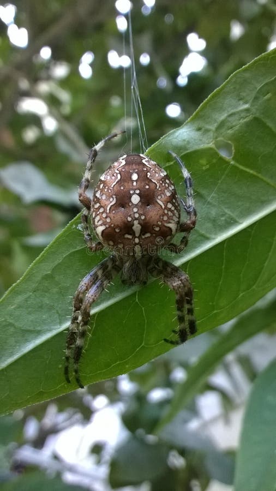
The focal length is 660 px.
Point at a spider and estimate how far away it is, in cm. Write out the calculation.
Location: (132, 239)
Endpoints: (82, 387), (145, 156)
Apparent size = sqrt((145 - 82)^2 + (387 - 156)^2) = 239 px
Physical size: about 3.3 cm
Distance from the camera = focal length * physical size / apparent size = 660 * 3.3 / 239 = 9.1 cm
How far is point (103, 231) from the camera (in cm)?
9.0
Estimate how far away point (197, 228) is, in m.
0.080
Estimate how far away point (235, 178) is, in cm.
7.9
